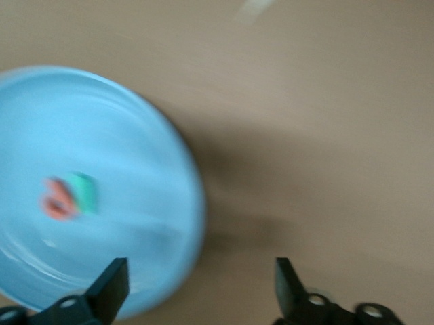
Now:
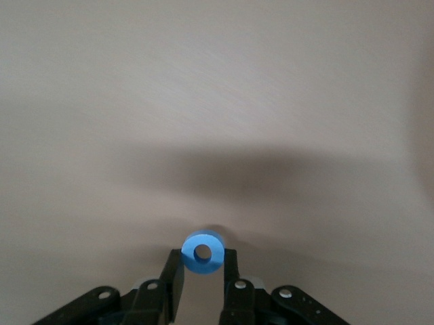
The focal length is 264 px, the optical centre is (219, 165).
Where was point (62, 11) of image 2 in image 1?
[391, 107]
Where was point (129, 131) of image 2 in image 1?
[419, 211]
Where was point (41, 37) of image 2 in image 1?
[366, 125]
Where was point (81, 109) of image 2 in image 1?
[382, 188]
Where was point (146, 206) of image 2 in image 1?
[414, 270]
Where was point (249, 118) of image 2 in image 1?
out of view
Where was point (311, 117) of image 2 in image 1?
out of view
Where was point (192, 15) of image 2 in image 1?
out of view
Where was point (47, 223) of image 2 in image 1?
[322, 272]
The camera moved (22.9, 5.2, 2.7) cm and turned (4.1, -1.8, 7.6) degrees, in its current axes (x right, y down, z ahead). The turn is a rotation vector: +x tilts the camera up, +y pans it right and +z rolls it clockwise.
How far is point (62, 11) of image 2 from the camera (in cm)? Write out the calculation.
Match in image 1: (391, 107)
Lens distortion: small
With the camera's turn undone = (391, 107) rotated by (-4.1, 1.8, -7.6) degrees = (392, 103)
Disparity in x = 392 − 62 = 330 px
Pixels from centre = 392 − 219 = 173 px
Depth = (focal length × move right − pixels from centre × move ahead) / disparity = (264 × 22.9 − 173 × 2.7) / 330 = (6045.6 − 467.1) / 330 = 5578.5 / 330 = 16.9 cm
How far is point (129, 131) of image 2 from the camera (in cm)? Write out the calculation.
Match in image 1: (419, 211)
Lens distortion: small
With the camera's turn undone = (419, 211) rotated by (-4.1, 1.8, -7.6) degrees = (441, 203)
Disparity in x = 441 − 129 = 312 px
Pixels from centre = 441 − 219 = 222 px
Depth = (focal length × move right − pixels from centre × move ahead) / disparity = (264 × 22.9 − 222 × 2.7) / 312 = (6045.6 − 599.4) / 312 = 5446.2 / 312 = 17.5 cm
